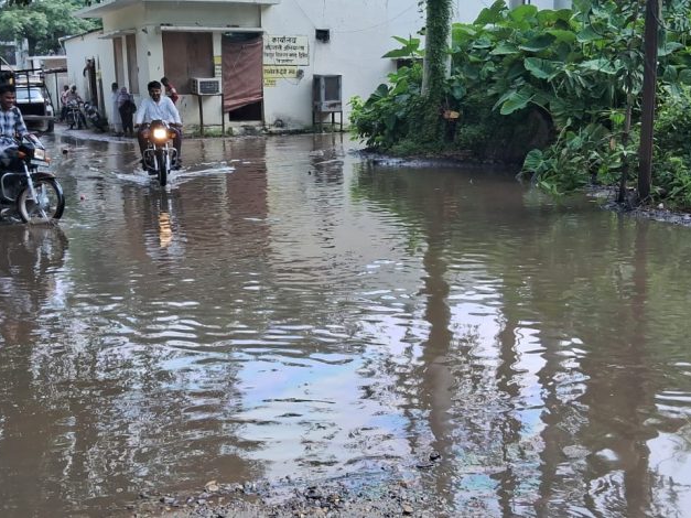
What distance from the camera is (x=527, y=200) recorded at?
10541 millimetres

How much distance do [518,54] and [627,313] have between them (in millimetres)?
9121

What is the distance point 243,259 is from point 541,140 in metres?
7.84

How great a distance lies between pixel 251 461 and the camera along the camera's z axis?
3483 millimetres

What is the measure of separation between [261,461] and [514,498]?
3.56ft

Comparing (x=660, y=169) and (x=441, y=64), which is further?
(x=441, y=64)

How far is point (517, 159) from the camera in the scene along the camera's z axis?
1407cm

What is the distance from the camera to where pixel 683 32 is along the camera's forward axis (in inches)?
395

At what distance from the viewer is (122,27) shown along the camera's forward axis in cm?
2395

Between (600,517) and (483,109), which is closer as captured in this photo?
(600,517)

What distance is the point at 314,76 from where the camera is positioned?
24216mm

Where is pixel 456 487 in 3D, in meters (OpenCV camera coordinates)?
(0.45, 0.94, 3.26)

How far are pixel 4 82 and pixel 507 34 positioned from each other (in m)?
8.98

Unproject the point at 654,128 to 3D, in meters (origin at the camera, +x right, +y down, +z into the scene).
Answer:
(3.70, -1.57, 9.66)

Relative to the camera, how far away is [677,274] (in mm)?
6561

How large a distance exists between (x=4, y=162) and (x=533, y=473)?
25.7 ft

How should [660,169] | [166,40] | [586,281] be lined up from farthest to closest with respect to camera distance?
[166,40] → [660,169] → [586,281]

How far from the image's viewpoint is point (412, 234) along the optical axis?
839cm

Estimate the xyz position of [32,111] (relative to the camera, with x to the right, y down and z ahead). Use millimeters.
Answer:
(-7569, -3559, 18905)

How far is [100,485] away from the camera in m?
3.27

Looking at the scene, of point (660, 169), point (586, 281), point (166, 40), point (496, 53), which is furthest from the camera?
point (166, 40)

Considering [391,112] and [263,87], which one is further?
[263,87]

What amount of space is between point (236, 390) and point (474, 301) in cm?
229
